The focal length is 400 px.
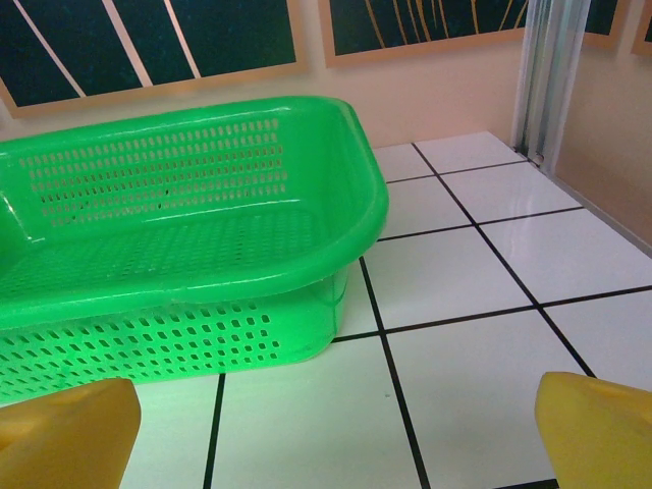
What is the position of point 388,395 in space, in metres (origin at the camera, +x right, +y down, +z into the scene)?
(0.034, 0.079, 0.215)

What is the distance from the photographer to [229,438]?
8.13 inches

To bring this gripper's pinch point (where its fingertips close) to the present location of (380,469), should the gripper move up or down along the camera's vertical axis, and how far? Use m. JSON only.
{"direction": "down", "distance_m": 0.067}

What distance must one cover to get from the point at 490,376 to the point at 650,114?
0.946 ft

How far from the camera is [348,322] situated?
10.33 inches

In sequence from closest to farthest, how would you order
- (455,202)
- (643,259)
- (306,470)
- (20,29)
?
(306,470)
(643,259)
(455,202)
(20,29)

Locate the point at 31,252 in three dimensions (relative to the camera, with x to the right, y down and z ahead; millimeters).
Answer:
(-284, 3, 383)

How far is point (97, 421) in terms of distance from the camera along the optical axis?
0.08m

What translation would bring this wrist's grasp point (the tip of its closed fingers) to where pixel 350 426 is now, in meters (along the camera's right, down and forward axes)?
(0.011, 0.056, 0.111)

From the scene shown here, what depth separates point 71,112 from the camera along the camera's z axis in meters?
0.44

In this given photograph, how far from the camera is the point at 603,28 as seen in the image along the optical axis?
1.240 feet

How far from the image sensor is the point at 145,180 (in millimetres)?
382

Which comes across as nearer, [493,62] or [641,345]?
[641,345]

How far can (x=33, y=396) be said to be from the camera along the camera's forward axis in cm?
23.5

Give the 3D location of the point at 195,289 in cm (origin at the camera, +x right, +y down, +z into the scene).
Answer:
(-5.1, 1.6, 15.6)

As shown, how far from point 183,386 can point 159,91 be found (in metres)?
0.34

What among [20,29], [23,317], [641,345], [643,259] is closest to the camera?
[23,317]

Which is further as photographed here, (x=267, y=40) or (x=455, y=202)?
(x=267, y=40)

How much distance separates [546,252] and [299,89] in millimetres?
306

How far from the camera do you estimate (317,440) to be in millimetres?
200

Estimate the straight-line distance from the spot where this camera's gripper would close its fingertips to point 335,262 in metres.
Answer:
0.08

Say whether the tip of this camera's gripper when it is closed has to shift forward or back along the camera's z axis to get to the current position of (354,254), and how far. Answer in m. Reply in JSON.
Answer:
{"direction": "forward", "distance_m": 0.074}

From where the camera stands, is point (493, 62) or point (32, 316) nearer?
point (32, 316)

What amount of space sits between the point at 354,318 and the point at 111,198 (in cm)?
27.4

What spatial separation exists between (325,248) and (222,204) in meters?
0.25

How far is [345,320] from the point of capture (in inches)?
10.41

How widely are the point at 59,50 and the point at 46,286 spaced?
24.9cm
